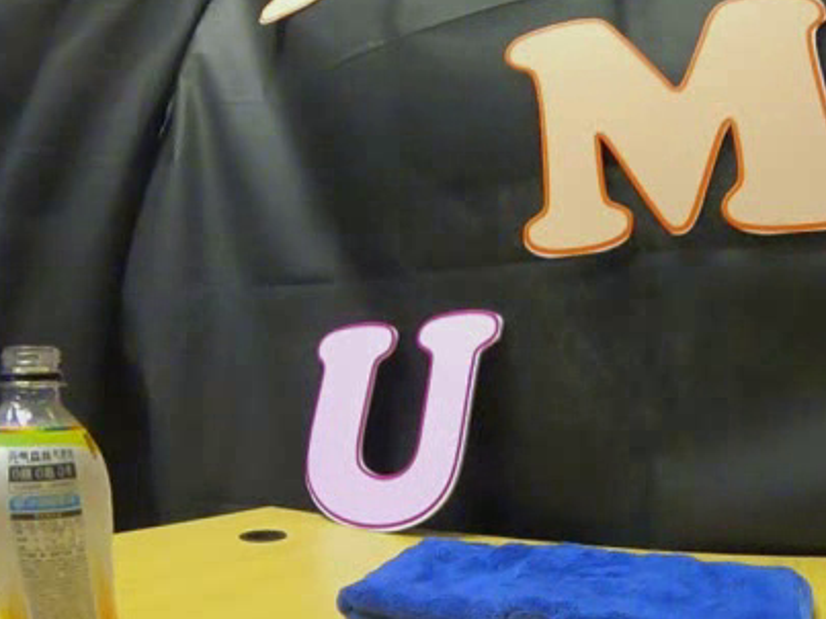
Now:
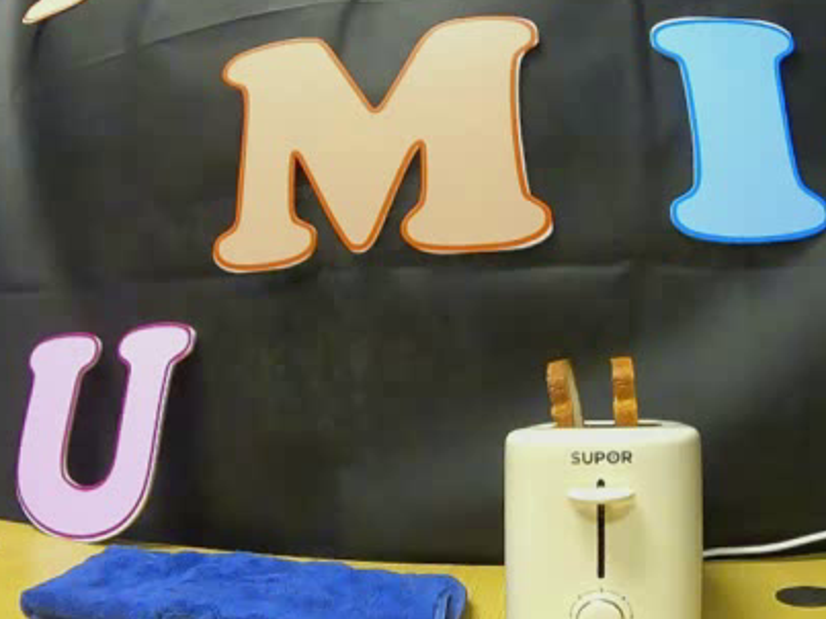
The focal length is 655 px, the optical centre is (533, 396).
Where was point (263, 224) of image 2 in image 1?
[574, 208]
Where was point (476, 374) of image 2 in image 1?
[802, 358]
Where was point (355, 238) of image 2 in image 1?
[674, 220]
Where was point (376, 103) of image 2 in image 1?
[676, 82]
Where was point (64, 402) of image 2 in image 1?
[358, 393]
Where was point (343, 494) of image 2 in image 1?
[658, 483]
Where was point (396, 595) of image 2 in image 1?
[758, 589]
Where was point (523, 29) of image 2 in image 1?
[809, 4]
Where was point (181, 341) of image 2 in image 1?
[487, 328]
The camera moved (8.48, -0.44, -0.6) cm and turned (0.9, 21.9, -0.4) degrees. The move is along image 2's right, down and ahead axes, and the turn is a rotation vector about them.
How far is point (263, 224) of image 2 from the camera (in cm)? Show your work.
Same point in image 1: (574, 208)
Lens distortion: too large to triangulate
Estimated depth ≈ 64.8 cm
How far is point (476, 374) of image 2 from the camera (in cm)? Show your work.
Same point in image 1: (802, 358)
Lens distortion: too large to triangulate
Estimated depth ≈ 66.7 cm
